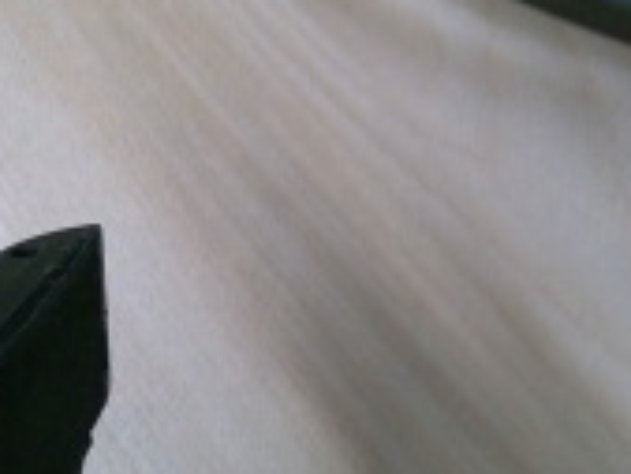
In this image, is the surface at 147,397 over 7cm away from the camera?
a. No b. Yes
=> b.
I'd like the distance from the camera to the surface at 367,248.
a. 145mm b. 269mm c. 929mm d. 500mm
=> a.
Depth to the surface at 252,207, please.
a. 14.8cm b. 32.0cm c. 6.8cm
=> a.
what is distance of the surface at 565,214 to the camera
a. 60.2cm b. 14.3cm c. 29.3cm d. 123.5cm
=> b.
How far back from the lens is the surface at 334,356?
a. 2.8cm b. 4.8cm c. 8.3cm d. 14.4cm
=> d.
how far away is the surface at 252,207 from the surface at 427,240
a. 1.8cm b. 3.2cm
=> b.
